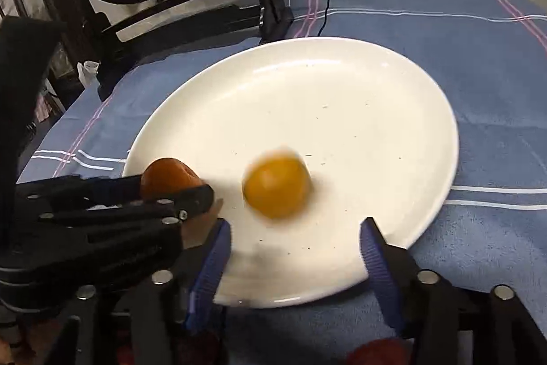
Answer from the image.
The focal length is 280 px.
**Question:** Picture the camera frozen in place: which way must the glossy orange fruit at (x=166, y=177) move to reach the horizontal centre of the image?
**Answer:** right

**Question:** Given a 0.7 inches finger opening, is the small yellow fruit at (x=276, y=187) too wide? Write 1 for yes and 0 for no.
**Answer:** 1

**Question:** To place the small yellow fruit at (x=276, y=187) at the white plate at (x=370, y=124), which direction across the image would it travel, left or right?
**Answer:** right

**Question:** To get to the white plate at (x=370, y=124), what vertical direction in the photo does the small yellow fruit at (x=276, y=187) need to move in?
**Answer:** up

